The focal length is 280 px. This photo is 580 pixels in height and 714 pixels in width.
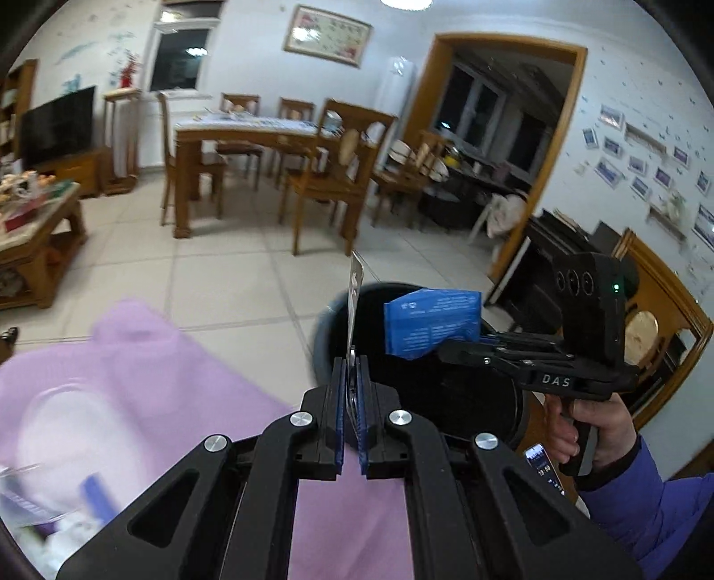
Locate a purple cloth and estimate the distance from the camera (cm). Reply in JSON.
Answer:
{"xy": [179, 393], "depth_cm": 18.5}

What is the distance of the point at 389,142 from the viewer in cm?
304.0

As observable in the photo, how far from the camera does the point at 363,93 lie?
9.030ft

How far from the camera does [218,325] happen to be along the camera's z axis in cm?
115.1

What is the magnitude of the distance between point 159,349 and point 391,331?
207 mm

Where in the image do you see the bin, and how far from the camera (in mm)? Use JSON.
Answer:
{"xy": [324, 330], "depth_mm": 283}

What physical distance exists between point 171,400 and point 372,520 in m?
0.180

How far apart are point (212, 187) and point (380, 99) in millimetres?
2227

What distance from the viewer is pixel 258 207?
2198 mm

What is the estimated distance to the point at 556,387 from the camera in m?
0.137

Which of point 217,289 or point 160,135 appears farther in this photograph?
point 160,135

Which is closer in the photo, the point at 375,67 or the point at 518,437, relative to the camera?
the point at 518,437

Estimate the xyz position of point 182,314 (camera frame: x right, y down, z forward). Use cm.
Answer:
(-79.6, 7.3, 112.6)

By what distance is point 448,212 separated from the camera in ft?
9.540

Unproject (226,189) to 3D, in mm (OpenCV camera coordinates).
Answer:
(-1233, -1081, 2376)

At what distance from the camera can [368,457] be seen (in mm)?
69

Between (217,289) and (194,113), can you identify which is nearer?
(217,289)

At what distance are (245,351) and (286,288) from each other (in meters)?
0.487

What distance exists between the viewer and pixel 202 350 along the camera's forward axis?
22.4 centimetres
